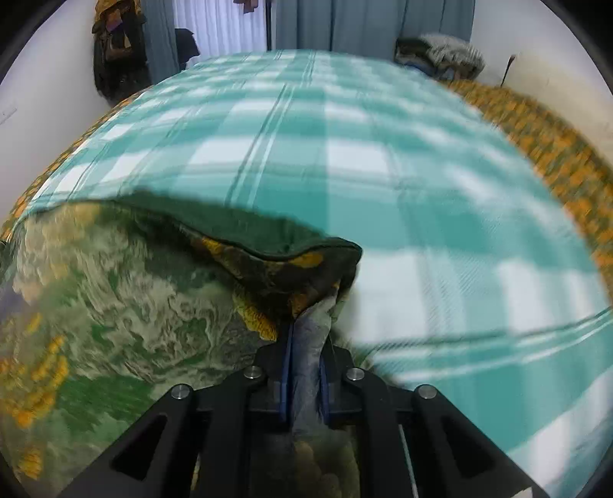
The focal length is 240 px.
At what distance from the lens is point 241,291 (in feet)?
0.39

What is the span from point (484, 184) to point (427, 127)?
16.3 centimetres

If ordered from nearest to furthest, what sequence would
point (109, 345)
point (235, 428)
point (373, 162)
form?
1. point (235, 428)
2. point (109, 345)
3. point (373, 162)

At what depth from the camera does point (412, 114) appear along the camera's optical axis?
1.162 ft

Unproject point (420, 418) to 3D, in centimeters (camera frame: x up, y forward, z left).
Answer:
(-4.4, 5.2, -3.4)

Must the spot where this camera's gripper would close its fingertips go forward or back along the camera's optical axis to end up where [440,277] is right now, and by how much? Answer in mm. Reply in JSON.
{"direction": "forward", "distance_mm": 23}

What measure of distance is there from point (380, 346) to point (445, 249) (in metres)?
0.10

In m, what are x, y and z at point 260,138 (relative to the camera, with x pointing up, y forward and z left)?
(0.163, 0.269, 0.054)

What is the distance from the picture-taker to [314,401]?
0.258 feet

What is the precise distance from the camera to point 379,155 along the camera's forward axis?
9.69 inches

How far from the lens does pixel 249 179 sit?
0.22 metres

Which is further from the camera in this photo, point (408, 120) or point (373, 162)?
point (408, 120)

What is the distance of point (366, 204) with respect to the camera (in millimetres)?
195

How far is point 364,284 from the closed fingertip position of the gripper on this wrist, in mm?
51

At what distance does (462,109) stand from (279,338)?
0.72m

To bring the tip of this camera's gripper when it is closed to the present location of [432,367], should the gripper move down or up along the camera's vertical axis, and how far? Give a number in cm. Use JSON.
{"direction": "down", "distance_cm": 2.4}

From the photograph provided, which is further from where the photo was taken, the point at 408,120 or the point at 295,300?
the point at 408,120

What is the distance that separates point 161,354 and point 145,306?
0.03 m

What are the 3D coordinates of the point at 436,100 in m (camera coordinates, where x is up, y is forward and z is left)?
(0.446, 0.449, -0.363)

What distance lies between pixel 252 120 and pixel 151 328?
32.2cm

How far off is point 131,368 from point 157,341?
25 mm

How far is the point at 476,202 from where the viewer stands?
0.672 feet

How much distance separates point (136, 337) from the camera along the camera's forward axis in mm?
105

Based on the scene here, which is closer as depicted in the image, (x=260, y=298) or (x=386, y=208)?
(x=260, y=298)

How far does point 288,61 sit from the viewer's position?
693 mm

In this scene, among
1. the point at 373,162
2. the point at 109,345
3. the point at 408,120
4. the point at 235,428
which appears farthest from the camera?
the point at 408,120

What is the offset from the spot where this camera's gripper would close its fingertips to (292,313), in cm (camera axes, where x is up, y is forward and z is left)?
(1.4, -2.0, 0.6)
